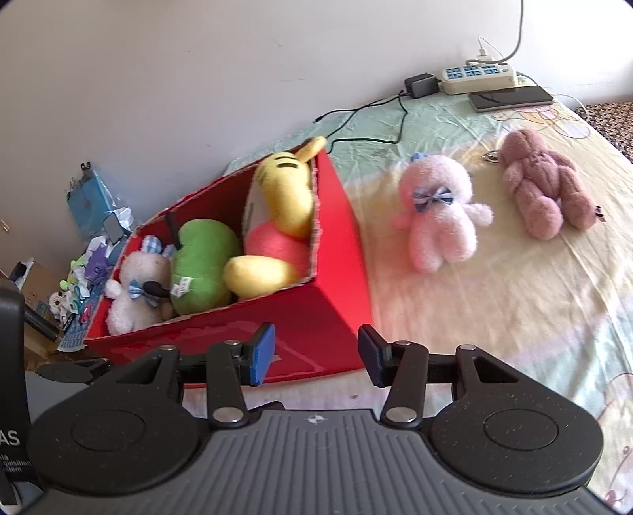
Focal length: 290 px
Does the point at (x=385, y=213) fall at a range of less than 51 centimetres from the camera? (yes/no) Yes
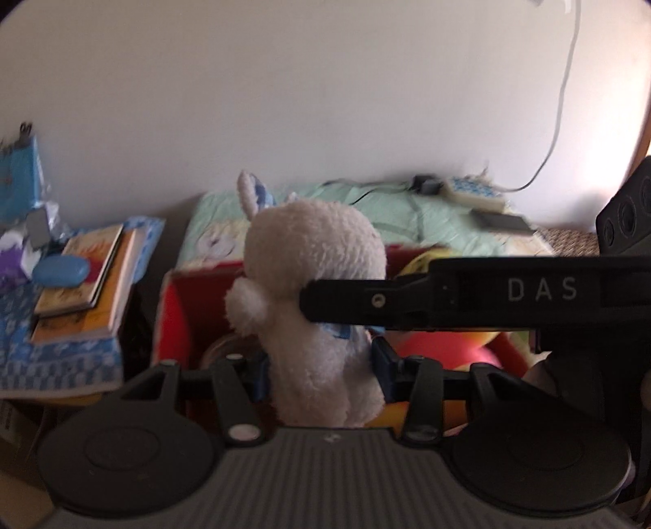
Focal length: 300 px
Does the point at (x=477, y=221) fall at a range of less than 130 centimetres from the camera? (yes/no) Yes
